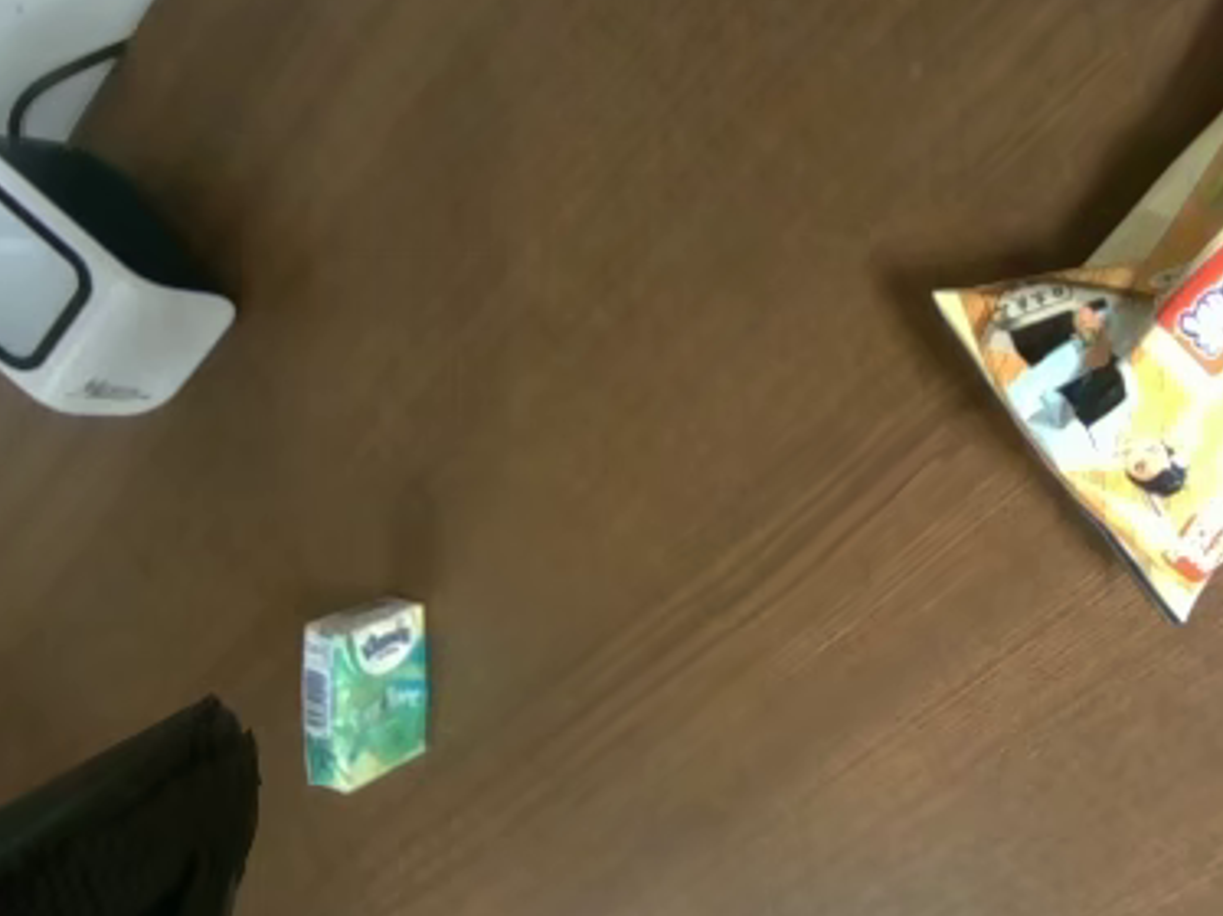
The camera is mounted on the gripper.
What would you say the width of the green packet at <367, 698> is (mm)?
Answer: 59 millimeters
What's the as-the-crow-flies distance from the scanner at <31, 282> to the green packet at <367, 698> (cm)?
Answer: 23.9 centimeters
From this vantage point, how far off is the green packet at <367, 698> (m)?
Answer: 0.473 meters
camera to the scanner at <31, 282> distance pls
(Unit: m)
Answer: 0.471 meters
